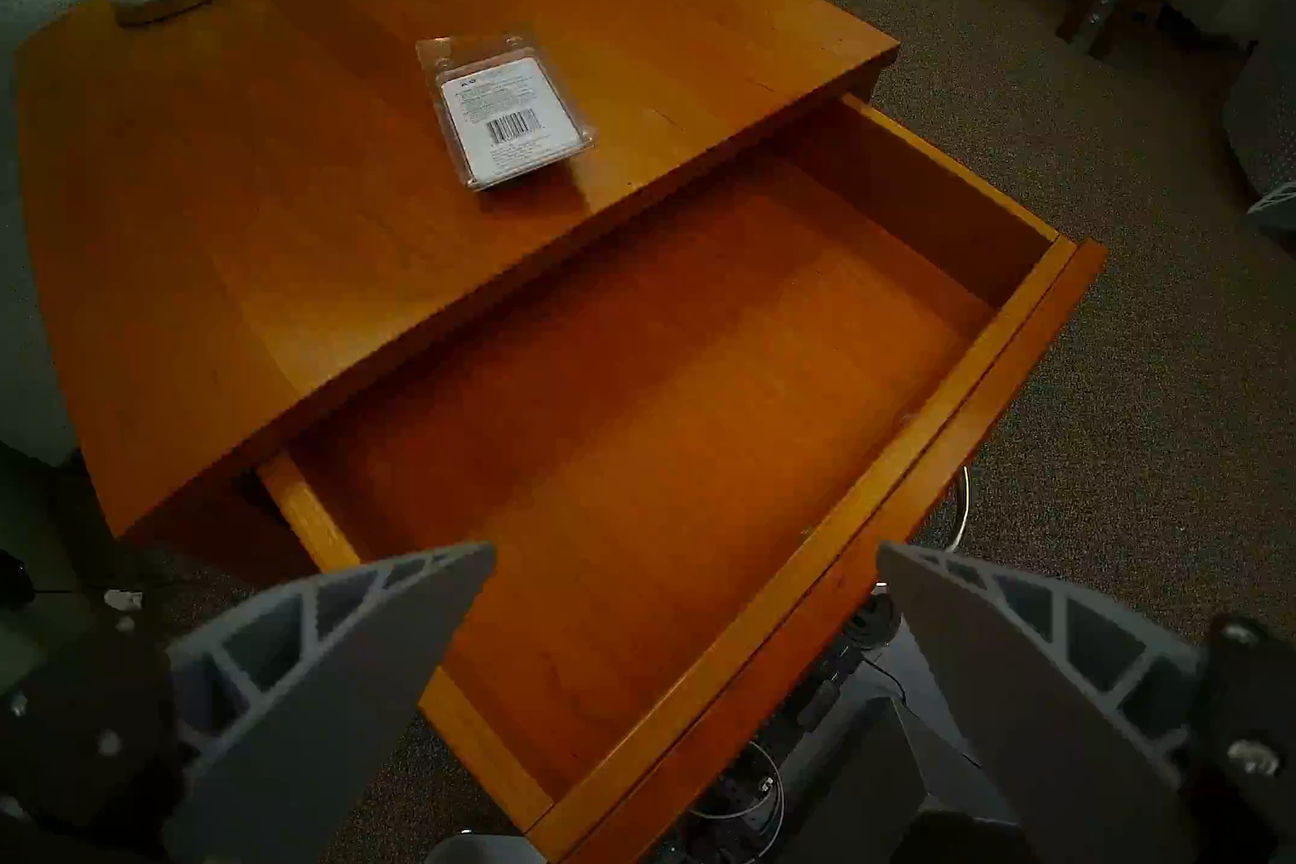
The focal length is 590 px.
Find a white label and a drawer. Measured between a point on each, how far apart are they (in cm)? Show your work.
White label: at (512, 120), depth ≈ 29.9 cm
Drawer: at (684, 433), depth ≈ 35.3 cm
Gap across the image ≈ 19.2 cm
Depth gap = 35.3 − 29.9 = 5.4 cm
Total distance = √(gap across the image² + depth gap²) = √(19.2² + 5.4²) = 19.9 cm
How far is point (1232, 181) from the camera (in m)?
1.519
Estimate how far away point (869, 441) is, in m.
0.364
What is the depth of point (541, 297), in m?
0.391
